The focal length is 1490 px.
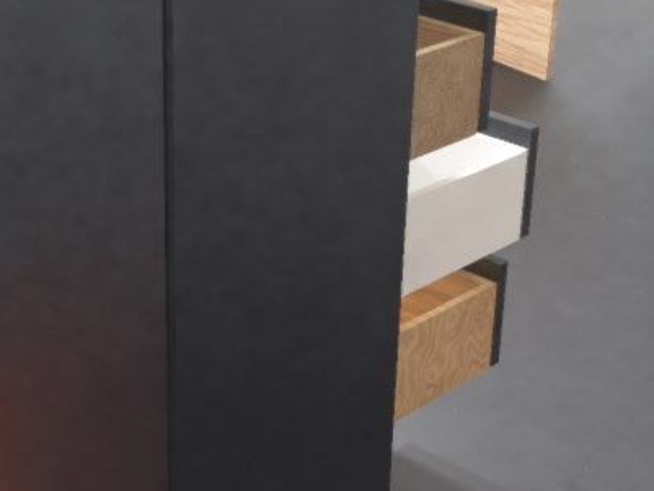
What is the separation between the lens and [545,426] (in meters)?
1.568

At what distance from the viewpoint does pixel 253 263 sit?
1.065 metres

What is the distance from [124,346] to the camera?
42.01 inches

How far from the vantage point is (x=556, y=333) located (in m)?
1.755

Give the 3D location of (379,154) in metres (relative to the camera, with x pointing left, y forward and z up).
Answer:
(-0.040, 1.135, 0.070)

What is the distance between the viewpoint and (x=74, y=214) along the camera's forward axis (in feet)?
3.484

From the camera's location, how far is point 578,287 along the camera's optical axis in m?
1.866

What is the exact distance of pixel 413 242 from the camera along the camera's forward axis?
4.078ft

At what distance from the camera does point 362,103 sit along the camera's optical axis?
110.1 centimetres

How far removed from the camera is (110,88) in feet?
3.249
